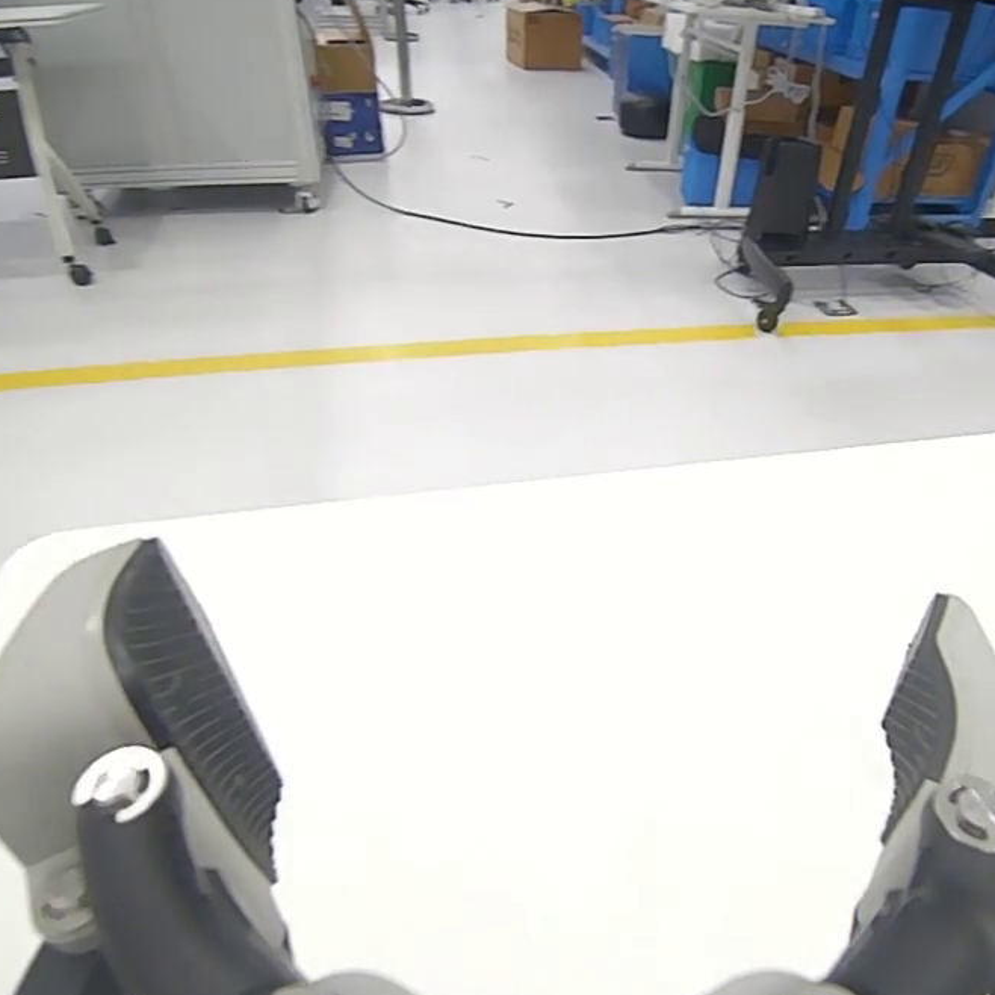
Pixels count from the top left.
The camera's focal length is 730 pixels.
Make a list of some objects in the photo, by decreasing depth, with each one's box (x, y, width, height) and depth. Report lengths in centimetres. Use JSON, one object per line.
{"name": "cardboard box", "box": [507, 5, 77, 66], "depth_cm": 506.1}
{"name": "blue storage bin", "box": [609, 24, 64, 74], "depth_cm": 397.0}
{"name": "blue storage bin", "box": [322, 92, 64, 67], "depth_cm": 324.7}
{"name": "cardboard box", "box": [315, 33, 62, 62], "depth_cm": 307.5}
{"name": "blue storage bin", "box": [680, 144, 81, 63], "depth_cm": 302.9}
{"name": "cardboard box", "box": [820, 109, 169, 91], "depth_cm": 271.3}

